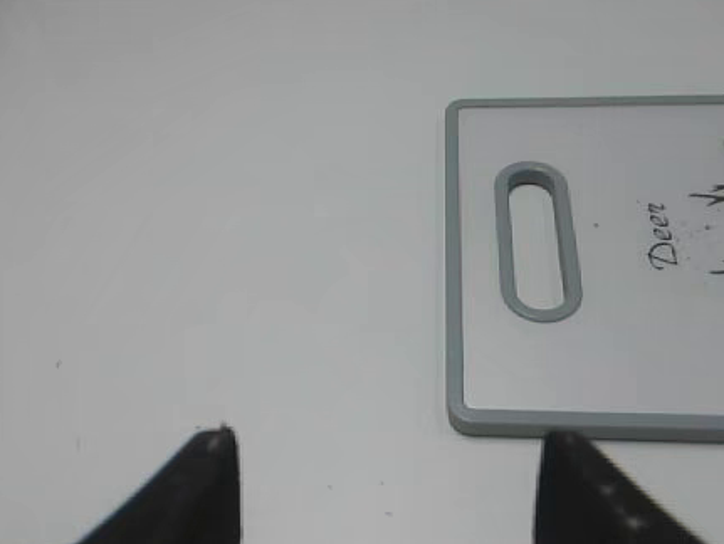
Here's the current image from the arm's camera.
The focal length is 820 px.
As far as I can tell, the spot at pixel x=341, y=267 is 44 centimetres from the camera.
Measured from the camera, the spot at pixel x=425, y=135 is 51 centimetres away.
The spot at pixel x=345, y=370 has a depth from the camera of 40 centimetres.
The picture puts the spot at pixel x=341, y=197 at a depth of 48 centimetres.
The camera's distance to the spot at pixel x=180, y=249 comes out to 46 centimetres.
